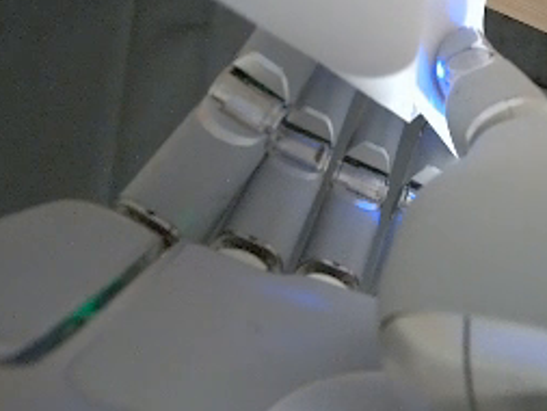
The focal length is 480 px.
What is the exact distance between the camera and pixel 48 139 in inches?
28.54

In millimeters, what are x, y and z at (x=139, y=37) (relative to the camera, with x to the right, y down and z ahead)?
(-162, -202, 675)

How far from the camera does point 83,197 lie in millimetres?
757

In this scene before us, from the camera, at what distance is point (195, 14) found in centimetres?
66.3

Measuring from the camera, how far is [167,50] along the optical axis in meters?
0.68

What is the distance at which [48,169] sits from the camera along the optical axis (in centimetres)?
74.1

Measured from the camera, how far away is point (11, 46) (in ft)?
2.23

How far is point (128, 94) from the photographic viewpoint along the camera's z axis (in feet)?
2.30

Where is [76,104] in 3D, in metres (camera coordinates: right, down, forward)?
(-0.240, -0.124, 0.708)

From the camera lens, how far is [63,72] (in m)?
0.69

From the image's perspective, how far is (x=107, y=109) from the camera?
0.71 meters
